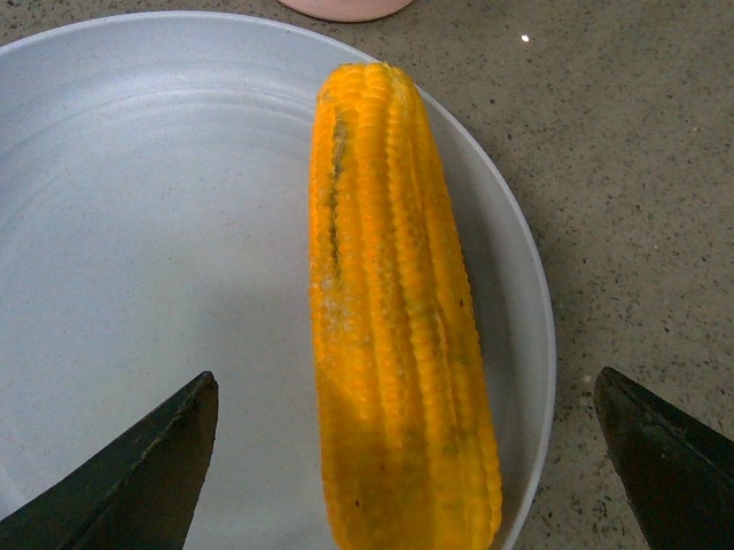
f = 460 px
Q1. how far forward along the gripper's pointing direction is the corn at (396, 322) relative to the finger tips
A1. 2 cm

